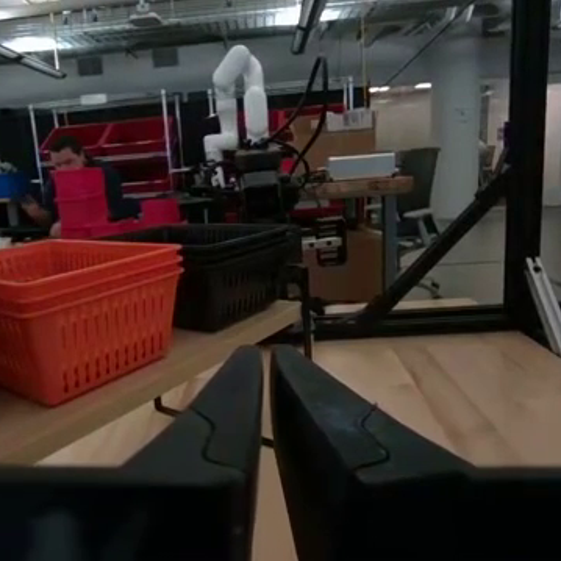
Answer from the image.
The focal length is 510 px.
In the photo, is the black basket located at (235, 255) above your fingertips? Yes.
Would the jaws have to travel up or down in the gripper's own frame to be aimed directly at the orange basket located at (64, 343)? Down.
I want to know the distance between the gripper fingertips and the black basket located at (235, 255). 25.7 centimetres.
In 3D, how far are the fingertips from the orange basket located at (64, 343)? 18.7 centimetres.
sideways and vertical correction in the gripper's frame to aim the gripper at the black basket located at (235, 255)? Left 0.5 centimetres and down 4.9 centimetres.
